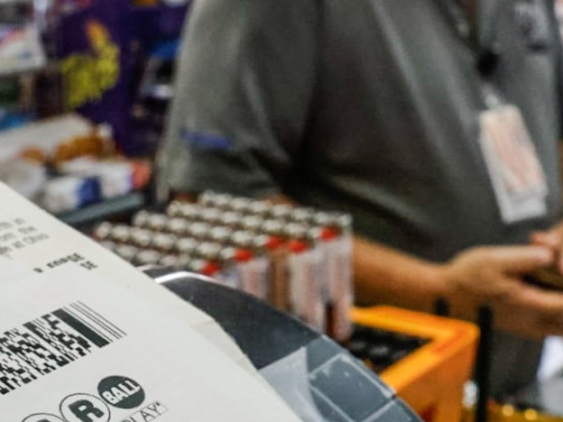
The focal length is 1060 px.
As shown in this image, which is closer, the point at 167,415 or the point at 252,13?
the point at 167,415

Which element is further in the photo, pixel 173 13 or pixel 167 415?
pixel 173 13

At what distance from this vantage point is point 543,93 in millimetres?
1843

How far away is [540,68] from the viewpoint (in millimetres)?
1853

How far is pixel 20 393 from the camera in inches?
14.8

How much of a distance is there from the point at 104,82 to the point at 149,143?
22.9 inches

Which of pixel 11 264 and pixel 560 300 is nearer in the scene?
pixel 11 264

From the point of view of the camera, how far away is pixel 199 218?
3.67 feet

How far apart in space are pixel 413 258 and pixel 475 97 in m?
0.29

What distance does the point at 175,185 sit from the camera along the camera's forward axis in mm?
1587

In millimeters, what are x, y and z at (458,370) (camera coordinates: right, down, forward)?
(171, 155, 1029)

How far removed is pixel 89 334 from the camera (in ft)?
1.34

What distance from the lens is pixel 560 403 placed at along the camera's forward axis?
57.5 inches

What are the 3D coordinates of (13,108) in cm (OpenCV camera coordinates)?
(-121, -48, 513)

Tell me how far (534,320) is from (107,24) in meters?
4.28

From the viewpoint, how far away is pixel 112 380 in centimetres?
39

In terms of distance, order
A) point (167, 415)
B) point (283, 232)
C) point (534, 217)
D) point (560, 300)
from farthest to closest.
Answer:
1. point (534, 217)
2. point (560, 300)
3. point (283, 232)
4. point (167, 415)

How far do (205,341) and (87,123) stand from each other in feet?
15.8

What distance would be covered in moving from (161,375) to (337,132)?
1263 mm

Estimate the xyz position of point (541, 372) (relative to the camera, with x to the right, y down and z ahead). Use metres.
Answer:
(0.56, 0.35, 2.27)

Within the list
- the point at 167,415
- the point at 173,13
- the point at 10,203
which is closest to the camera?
the point at 167,415

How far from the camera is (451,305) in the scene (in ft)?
4.81

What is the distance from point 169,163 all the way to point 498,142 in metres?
0.51
